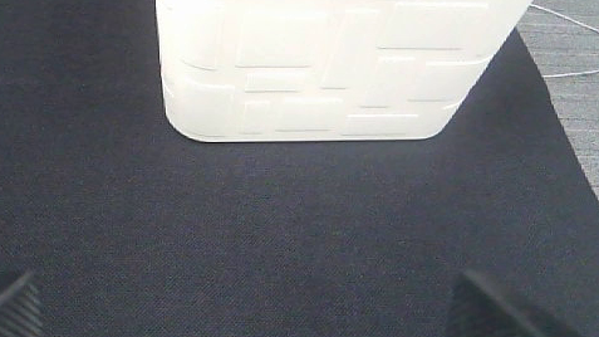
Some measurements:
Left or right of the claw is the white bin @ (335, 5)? My answer: right.
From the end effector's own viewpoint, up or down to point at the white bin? Shift up, then it points at the white bin.
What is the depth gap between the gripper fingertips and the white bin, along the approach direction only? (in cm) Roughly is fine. 24 centimetres from the fingertips.
